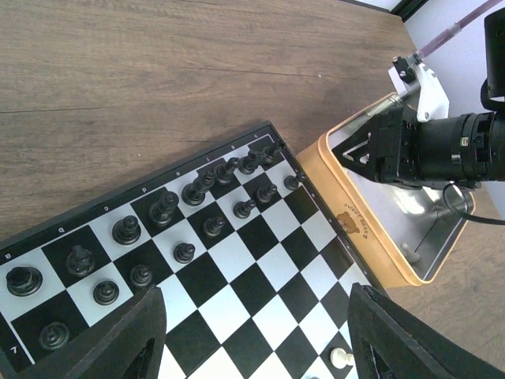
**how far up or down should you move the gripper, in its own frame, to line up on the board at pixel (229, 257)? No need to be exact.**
Down: 9 centimeters.

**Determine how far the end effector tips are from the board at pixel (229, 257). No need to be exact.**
16 centimeters.

